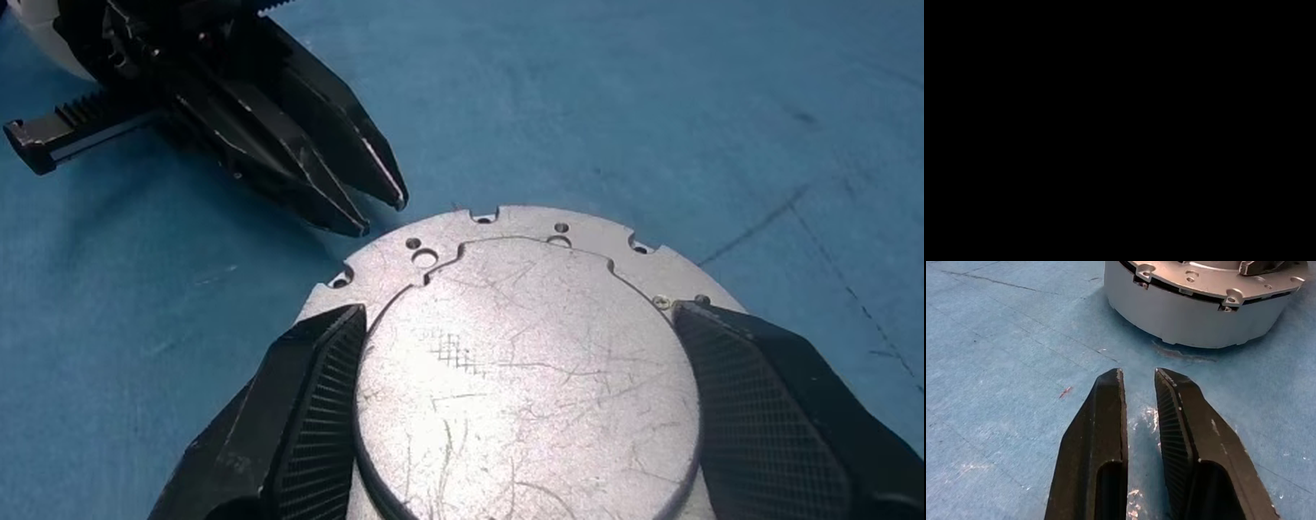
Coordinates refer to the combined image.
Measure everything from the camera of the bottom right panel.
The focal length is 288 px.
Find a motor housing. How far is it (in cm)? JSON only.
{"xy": [1187, 315], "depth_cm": 12.0}
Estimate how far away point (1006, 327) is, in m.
0.143
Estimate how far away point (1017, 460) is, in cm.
9.8
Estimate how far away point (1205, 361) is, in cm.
13.6
